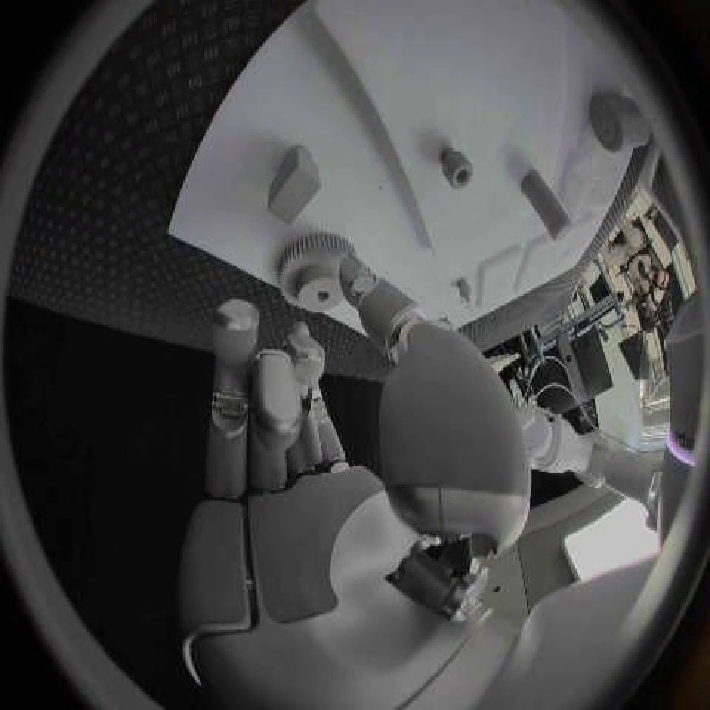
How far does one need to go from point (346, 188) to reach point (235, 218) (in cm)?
6.4

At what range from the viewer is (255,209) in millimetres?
93

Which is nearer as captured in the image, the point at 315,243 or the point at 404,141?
the point at 404,141

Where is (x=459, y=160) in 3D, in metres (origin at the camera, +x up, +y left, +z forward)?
(0.069, -0.049, 0.065)

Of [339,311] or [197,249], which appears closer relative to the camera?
[197,249]

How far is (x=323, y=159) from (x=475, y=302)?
0.270 meters

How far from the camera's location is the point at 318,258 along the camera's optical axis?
118mm

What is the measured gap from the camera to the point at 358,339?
0.286 metres

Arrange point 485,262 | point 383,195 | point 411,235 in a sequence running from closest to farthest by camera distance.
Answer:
1. point 383,195
2. point 411,235
3. point 485,262

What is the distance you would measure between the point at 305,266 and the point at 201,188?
7.2 cm

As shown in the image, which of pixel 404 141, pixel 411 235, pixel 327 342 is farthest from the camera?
pixel 327 342

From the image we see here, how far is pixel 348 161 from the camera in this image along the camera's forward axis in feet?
0.273

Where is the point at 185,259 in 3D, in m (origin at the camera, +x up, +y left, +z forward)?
(0.053, 0.114, 0.105)

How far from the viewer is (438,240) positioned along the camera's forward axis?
12.7 centimetres

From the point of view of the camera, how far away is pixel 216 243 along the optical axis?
0.102 m

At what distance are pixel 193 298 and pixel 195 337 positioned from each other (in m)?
0.059

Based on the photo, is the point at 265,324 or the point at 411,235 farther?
the point at 265,324

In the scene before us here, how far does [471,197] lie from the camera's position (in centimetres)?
9.6

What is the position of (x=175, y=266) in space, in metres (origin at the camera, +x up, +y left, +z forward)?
(0.050, 0.125, 0.105)

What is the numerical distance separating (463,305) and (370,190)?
0.220 metres

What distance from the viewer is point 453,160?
67 millimetres

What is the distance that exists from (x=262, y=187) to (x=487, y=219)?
0.492ft

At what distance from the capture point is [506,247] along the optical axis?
0.158 meters
